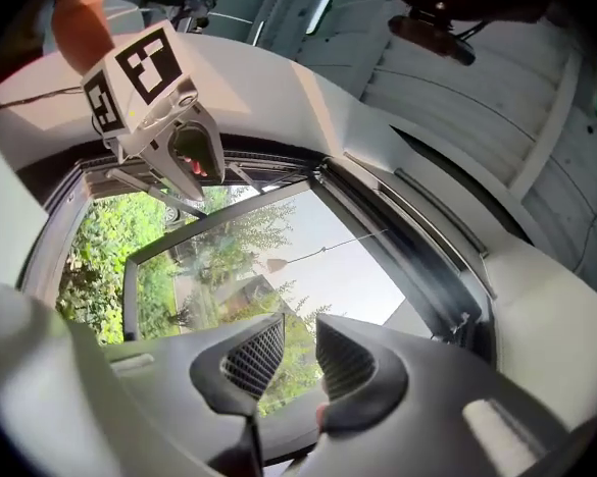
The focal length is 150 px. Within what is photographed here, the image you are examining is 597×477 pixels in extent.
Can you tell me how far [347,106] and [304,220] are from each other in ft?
1.403

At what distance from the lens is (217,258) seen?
0.439 meters

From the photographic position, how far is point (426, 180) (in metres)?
0.757

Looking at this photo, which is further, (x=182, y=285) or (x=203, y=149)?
(x=182, y=285)

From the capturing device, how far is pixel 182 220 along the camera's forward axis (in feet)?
1.457

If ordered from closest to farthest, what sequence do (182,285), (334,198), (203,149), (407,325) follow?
(203,149)
(407,325)
(182,285)
(334,198)

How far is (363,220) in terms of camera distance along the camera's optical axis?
0.436m

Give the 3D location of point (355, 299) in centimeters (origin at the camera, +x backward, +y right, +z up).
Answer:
(-36.1, 14.4, -15.4)

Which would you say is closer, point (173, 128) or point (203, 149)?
point (173, 128)

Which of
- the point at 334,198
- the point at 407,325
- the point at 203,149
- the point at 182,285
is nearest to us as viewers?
the point at 203,149

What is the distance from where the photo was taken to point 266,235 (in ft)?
1.574

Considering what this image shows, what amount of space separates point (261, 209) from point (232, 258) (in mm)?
205

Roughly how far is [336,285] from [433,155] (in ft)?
3.890

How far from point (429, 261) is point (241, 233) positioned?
0.543 m

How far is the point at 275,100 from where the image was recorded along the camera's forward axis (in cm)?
32.7

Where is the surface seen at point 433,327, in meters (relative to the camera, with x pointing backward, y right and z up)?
(-0.285, 0.344, -0.229)

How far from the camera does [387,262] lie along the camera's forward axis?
1.281 feet

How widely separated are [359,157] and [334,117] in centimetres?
26.8

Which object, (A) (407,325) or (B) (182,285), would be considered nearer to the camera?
(A) (407,325)

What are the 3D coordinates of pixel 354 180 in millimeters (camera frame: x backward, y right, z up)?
(-472, 184, 190)

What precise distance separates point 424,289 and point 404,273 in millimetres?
65

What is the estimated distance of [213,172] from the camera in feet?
0.626

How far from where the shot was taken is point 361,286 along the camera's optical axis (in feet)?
1.244
